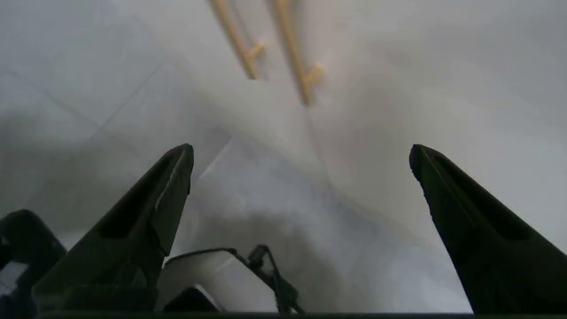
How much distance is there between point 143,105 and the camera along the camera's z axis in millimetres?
673

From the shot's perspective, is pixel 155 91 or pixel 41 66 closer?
pixel 41 66

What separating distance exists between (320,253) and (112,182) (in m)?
0.565

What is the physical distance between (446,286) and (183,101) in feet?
2.541

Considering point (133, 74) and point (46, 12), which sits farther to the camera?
point (133, 74)

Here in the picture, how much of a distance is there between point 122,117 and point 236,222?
0.426 meters

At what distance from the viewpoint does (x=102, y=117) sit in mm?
619

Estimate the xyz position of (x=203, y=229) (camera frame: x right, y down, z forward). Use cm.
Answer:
(-25.0, 22.1, 90.2)

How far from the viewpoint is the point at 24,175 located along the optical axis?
1.875 ft

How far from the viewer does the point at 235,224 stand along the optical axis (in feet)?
2.872

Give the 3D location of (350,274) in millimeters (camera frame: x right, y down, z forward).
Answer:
(169, 295, 734)

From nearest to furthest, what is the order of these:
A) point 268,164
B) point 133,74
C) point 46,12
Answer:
point 46,12, point 133,74, point 268,164

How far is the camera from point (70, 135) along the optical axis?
1.946ft

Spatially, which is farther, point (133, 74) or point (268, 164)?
point (268, 164)

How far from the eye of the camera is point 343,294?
0.721 metres

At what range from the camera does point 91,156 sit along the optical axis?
0.650 metres

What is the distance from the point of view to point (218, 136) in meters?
0.908

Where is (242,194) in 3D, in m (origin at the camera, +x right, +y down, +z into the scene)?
(-0.128, 0.113, 0.905)

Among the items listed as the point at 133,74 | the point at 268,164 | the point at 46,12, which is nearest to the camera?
the point at 46,12

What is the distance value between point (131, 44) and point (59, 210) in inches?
16.39

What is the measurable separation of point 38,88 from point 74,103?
0.061 meters

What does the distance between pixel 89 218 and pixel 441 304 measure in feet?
2.864

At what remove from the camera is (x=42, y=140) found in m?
0.561
